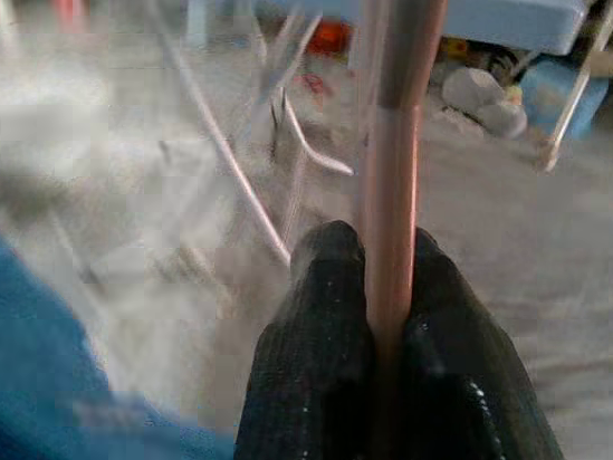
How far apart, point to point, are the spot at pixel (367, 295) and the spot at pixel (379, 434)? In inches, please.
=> Approximately 0.8 inches.
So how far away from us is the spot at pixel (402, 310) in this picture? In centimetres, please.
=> Approximately 6.3 centimetres.
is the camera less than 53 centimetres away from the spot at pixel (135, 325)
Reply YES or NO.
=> NO.
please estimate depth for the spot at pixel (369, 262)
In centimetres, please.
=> Approximately 6.4 centimetres.
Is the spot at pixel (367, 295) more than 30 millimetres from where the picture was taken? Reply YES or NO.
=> YES.
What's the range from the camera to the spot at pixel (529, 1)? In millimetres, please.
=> Approximately 427 millimetres.
